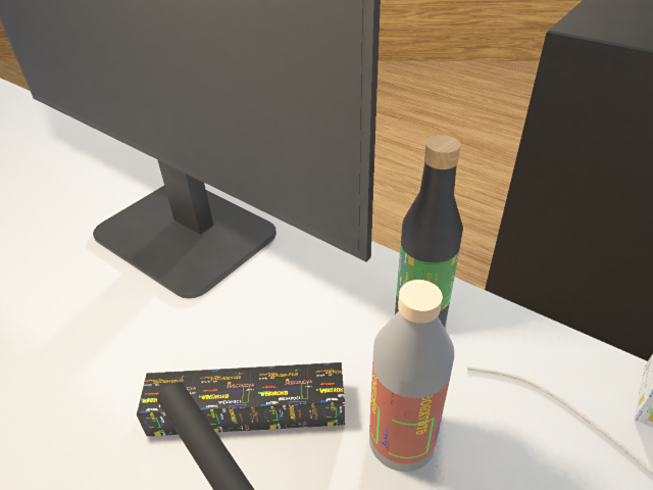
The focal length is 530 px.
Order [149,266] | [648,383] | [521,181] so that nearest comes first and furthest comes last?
[648,383] → [149,266] → [521,181]

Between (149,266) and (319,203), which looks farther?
(149,266)

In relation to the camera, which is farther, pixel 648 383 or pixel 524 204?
pixel 524 204

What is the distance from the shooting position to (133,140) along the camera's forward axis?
2.245 feet

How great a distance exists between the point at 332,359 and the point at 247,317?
117 millimetres

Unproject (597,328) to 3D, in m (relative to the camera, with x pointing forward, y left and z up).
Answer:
(1.585, -0.803, -0.247)

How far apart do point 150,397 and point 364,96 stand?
338 mm

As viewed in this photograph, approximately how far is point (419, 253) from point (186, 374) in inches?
10.15

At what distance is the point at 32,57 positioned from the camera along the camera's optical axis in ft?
2.420

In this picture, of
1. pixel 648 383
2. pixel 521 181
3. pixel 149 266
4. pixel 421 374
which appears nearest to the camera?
pixel 421 374

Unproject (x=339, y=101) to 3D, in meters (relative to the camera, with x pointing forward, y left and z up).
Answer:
(0.429, -0.010, 0.115)

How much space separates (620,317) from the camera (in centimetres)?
151.7

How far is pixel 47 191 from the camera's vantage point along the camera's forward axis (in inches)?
33.03

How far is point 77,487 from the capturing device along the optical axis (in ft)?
1.589

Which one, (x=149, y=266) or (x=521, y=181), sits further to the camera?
(x=521, y=181)

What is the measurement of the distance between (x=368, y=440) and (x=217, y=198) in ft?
1.419

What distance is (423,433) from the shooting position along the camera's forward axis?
1.462 ft

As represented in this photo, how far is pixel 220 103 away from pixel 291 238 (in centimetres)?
25.3

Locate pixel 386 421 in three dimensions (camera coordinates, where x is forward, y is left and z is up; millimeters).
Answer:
(444, -50, -146)

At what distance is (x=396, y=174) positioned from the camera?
8.178ft

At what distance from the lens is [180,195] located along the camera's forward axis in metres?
0.707

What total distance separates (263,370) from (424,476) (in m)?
0.179

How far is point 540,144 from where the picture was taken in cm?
137.5
